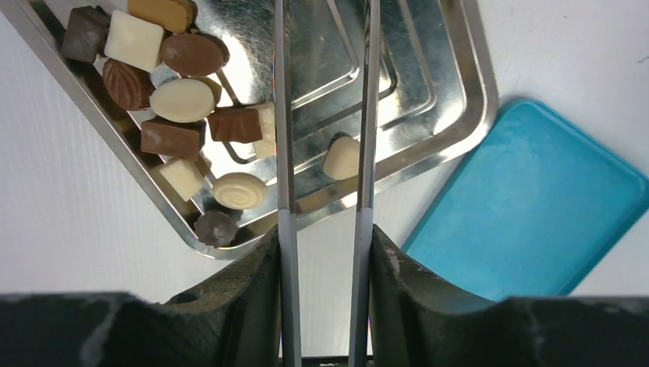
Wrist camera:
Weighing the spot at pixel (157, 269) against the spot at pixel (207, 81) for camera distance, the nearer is the spot at pixel (207, 81).
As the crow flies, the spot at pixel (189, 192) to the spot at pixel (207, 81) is 74 millimetres.
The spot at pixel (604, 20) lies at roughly 239 millimetres from the camera.
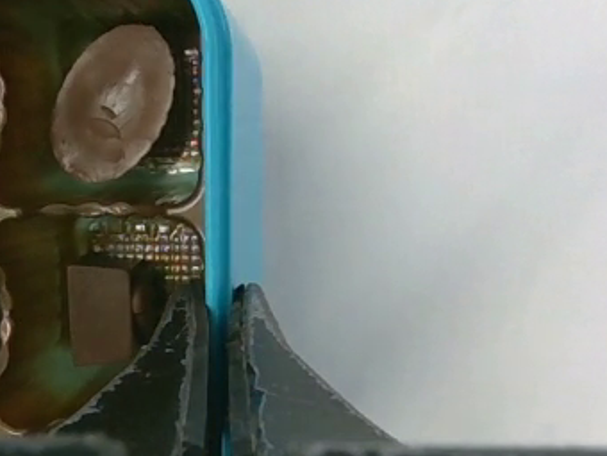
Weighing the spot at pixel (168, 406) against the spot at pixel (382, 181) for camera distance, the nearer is the spot at pixel (168, 406).
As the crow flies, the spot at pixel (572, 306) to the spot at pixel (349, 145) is 101 millimetres.
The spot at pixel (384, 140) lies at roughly 271 millimetres from the camera.
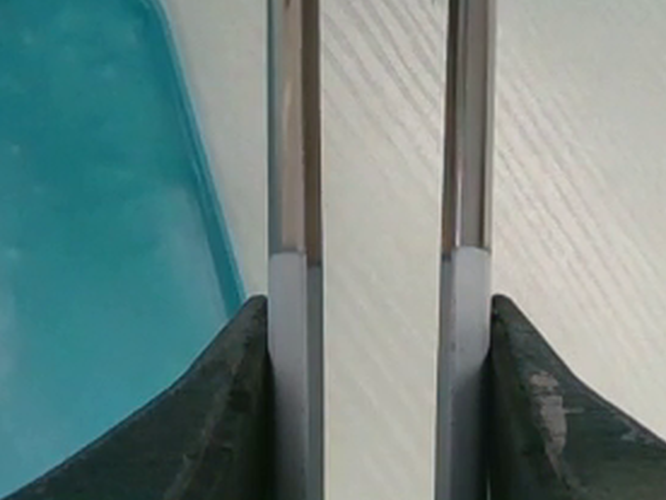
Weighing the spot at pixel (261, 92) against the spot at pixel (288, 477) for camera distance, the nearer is the spot at pixel (288, 477).
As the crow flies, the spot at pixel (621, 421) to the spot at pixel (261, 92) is 169 millimetres.
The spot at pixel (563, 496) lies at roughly 78 millimetres from the camera.
